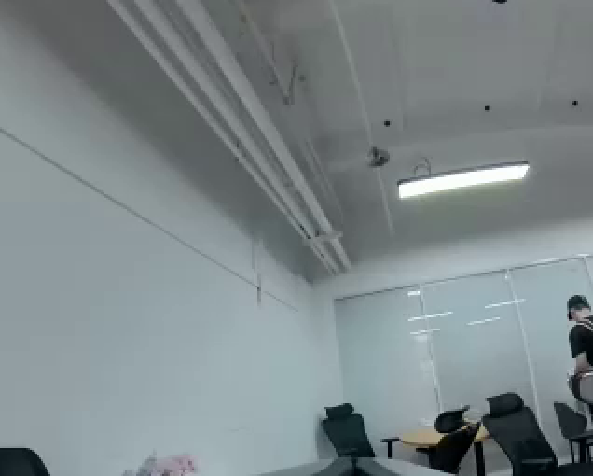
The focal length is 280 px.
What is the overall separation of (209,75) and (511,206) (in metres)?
3.53

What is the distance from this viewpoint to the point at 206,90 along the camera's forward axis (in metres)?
1.50

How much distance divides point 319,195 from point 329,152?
48.6 centimetres

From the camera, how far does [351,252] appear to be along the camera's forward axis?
11.818 ft

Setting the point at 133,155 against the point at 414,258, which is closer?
the point at 133,155

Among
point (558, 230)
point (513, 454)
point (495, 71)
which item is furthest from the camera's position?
point (558, 230)

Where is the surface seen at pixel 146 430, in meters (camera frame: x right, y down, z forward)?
(-0.685, 0.762, 0.979)

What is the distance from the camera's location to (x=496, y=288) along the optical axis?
2687mm

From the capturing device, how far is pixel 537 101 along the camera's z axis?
2.37m

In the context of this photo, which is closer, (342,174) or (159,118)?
(159,118)

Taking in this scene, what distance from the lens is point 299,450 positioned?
6.569 ft

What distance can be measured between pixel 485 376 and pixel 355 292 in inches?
71.66

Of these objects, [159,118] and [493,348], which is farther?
[493,348]

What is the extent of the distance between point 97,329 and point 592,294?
4367 millimetres

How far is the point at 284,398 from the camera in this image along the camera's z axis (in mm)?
2120

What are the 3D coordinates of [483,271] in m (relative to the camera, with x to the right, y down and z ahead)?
(2.170, 0.294, 2.839)

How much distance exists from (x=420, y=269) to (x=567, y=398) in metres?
2.29

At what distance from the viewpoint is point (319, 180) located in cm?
294.2

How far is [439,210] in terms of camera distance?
11.166ft

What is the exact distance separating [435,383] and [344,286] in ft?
5.26

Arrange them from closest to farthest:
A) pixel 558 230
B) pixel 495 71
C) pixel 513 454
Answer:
1. pixel 513 454
2. pixel 495 71
3. pixel 558 230

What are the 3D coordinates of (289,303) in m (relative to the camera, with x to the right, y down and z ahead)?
(-0.078, 0.661, 2.861)

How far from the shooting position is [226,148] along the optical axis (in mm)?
2551
